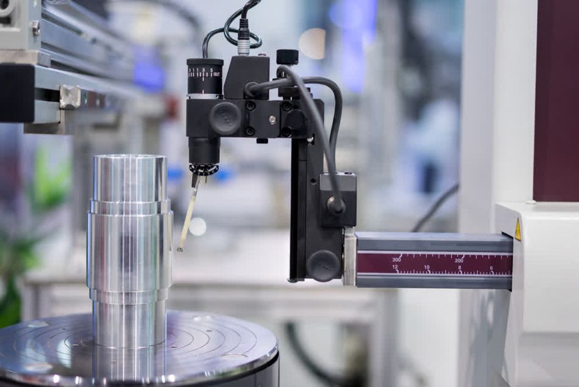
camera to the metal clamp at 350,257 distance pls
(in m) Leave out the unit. 1.651
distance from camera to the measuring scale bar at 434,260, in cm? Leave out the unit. 167.0
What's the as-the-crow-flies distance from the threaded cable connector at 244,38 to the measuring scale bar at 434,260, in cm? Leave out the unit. 47.1
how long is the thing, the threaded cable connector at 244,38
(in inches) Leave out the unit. 2.3
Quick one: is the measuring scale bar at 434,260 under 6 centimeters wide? Nope.
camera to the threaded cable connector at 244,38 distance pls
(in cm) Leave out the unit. 163.4
